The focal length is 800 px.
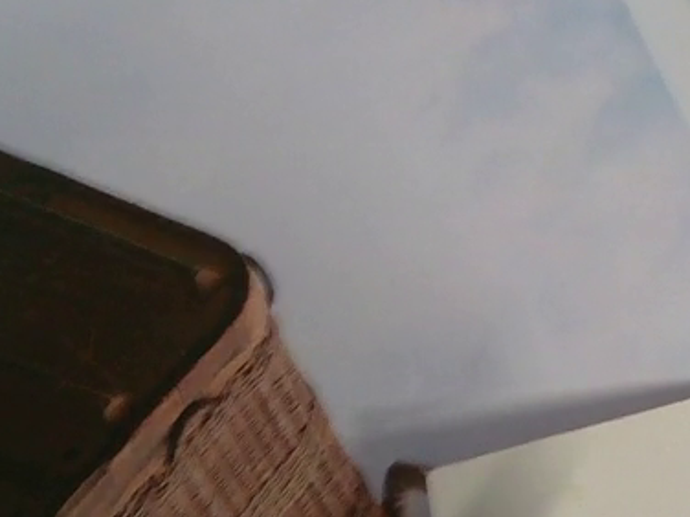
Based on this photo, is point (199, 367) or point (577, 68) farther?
point (577, 68)

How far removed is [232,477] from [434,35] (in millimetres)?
73

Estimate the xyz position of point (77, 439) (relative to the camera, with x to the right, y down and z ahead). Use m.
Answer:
(-0.030, 0.021, 0.097)

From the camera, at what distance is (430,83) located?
12.5 centimetres

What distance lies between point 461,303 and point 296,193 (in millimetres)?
30

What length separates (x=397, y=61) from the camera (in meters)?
0.124

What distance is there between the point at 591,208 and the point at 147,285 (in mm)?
74

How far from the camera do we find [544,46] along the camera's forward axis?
5.34 inches

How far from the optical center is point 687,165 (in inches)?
5.70

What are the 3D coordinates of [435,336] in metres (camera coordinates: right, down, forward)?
(0.014, 0.012, 0.118)

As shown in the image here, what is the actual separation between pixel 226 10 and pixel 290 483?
0.211ft

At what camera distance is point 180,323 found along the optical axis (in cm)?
10.4

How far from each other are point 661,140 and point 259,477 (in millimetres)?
95

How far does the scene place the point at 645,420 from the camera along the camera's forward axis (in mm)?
126

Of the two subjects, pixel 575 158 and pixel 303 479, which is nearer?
pixel 303 479

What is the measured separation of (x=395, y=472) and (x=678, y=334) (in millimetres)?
61

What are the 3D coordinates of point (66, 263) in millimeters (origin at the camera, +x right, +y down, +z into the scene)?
(-32, 1, 101)

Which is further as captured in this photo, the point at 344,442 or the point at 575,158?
the point at 575,158

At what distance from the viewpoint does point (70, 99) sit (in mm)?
105

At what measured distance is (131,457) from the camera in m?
0.099

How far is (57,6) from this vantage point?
0.106 meters
